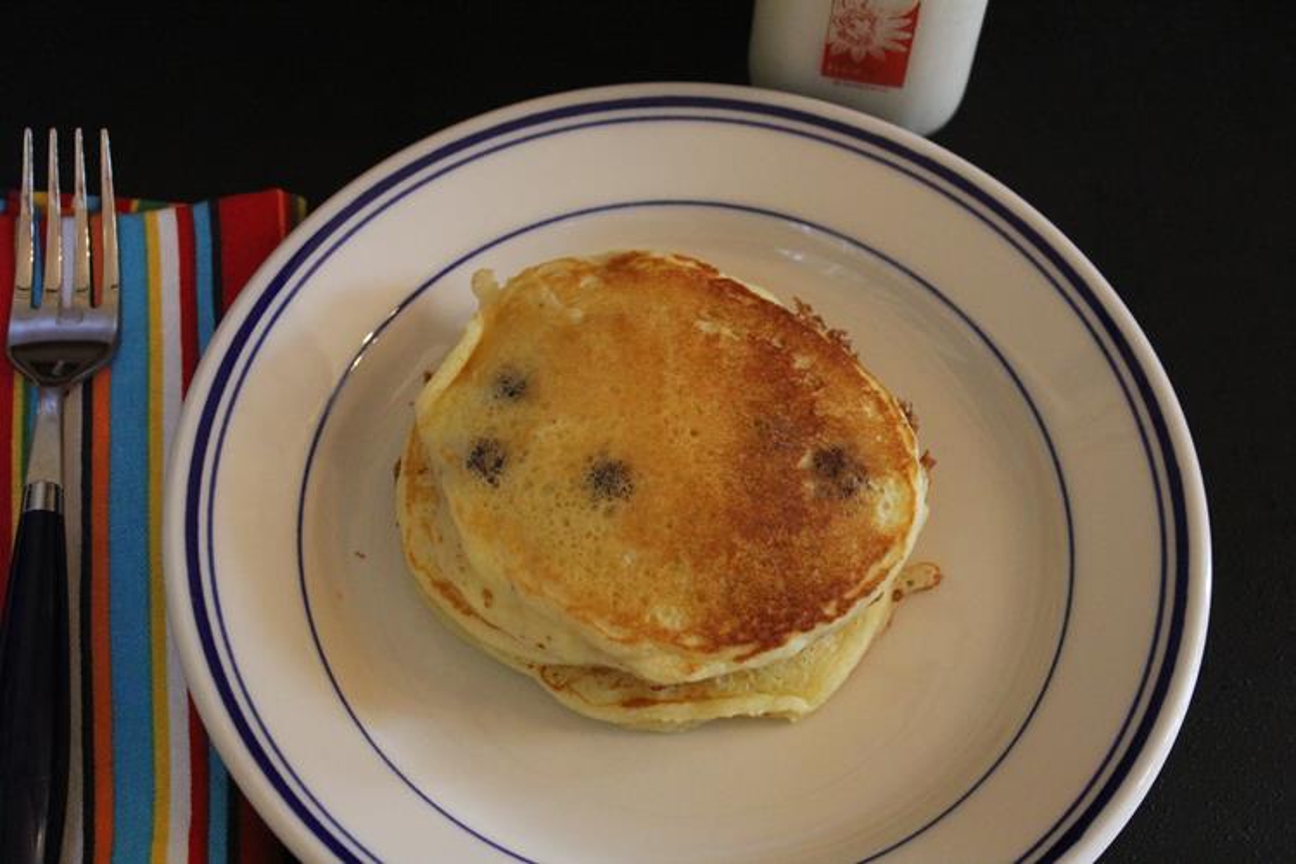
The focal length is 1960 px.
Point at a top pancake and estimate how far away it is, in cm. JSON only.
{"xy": [669, 467], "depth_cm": 45.4}
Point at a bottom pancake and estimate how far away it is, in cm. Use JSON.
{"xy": [619, 685], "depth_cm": 46.2}
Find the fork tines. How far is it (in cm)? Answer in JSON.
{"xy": [56, 230], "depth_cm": 51.8}
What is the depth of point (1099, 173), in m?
0.59
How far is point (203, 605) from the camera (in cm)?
45.2
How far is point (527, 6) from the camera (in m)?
0.60
